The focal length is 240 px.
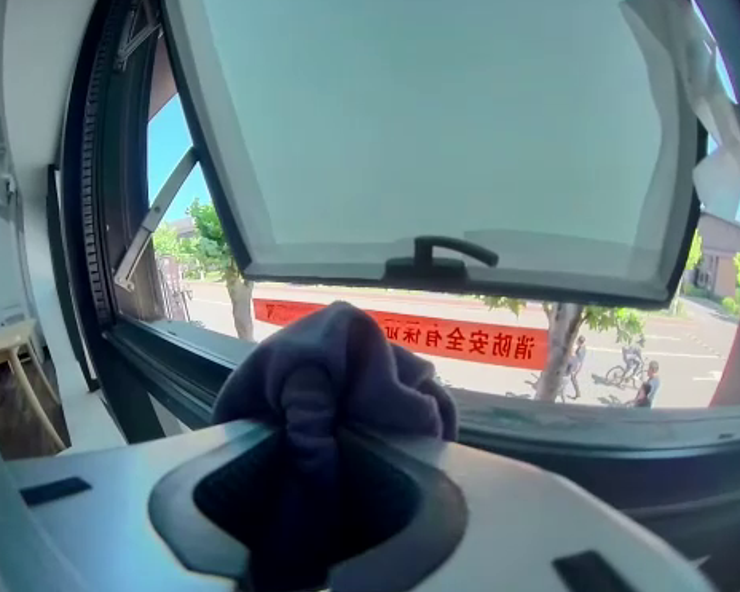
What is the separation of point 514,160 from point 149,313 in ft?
2.05

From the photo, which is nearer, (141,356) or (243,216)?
(141,356)

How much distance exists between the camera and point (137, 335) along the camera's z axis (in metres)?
0.21

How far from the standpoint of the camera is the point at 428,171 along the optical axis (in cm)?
31.6

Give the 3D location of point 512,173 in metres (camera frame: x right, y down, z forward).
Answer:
(0.190, -0.155, 0.282)

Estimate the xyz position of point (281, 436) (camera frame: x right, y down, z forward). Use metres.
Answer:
(-0.033, 0.057, 0.084)

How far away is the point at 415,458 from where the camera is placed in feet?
0.22

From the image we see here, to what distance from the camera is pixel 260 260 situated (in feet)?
1.65

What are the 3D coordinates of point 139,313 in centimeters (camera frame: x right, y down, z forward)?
(-39.9, 3.2, 30.1)

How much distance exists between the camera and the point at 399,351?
10.6 cm

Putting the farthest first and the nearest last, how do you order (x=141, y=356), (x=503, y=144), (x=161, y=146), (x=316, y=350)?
(x=161, y=146), (x=503, y=144), (x=141, y=356), (x=316, y=350)

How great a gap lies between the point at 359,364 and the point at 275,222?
0.42 m

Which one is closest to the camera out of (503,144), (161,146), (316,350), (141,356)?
(316,350)

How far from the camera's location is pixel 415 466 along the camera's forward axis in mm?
63

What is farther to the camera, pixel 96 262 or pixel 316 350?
pixel 96 262

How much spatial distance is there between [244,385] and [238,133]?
1.546ft

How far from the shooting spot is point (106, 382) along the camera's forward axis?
24.1 cm

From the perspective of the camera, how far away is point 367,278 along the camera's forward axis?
15.90 inches

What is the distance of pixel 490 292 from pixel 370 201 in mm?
224

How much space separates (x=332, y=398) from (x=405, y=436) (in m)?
0.03

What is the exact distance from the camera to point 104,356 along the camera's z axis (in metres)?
0.24

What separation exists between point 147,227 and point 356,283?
14.98 inches

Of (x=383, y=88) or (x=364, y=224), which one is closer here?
(x=383, y=88)
